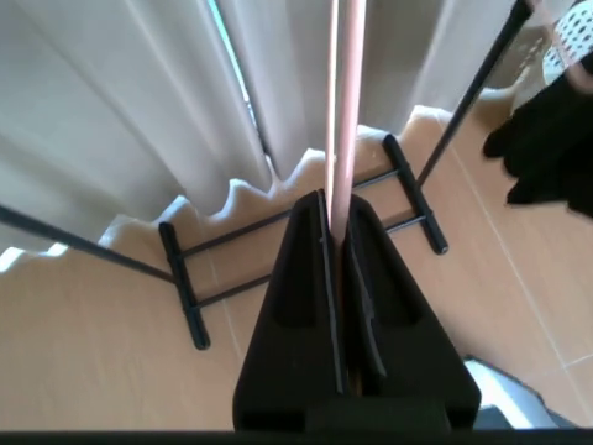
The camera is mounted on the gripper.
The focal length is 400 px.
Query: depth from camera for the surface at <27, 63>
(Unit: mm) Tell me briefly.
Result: The surface at <27, 63> sits 581 millimeters from the camera.
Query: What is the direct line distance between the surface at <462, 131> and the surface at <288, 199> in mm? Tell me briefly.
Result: From the surface at <462, 131> to the surface at <288, 199> it is 587 millimeters.
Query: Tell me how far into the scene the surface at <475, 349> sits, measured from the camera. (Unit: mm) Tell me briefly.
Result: Measured from the camera, the surface at <475, 349> is 1065 millimeters away.
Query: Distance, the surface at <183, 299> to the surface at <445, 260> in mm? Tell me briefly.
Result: The real-world distance between the surface at <183, 299> and the surface at <445, 260> is approximately 762 millimeters.
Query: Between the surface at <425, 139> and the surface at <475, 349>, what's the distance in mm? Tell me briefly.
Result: Taking depth into account, the surface at <425, 139> and the surface at <475, 349> are 637 millimeters apart.
